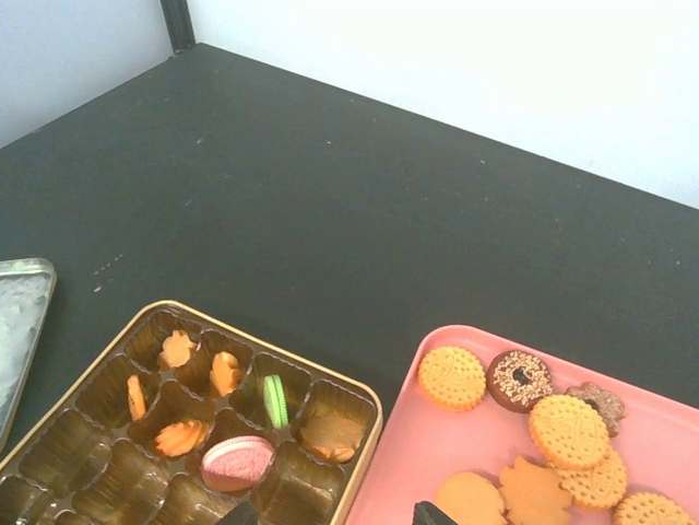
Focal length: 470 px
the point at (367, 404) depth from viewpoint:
285 mm
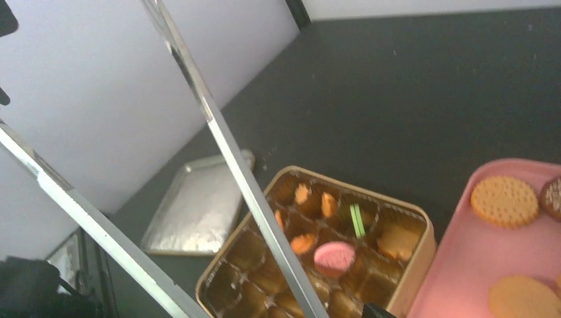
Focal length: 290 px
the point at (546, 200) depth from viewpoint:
231 mm
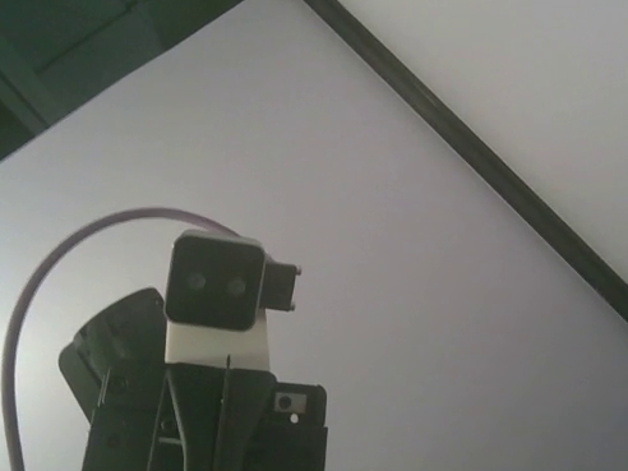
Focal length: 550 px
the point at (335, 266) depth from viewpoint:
782 mm
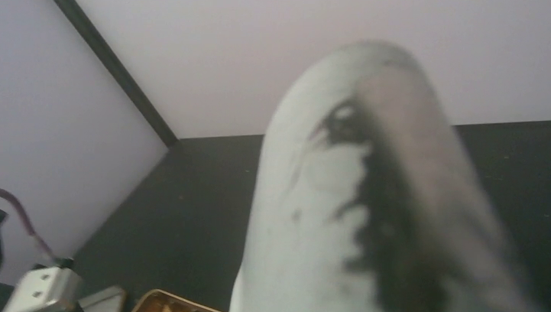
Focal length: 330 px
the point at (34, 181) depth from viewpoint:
699 mm
